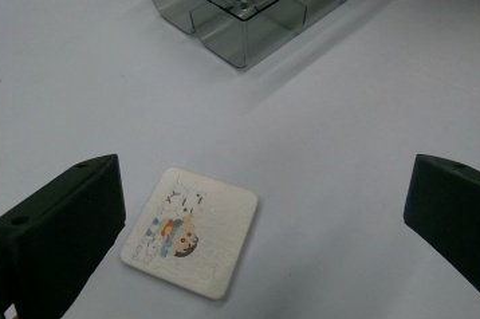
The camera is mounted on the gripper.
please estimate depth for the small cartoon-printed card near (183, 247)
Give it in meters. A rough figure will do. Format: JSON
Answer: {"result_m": 0.15}
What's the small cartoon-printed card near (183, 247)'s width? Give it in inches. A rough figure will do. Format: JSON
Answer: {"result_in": 2}
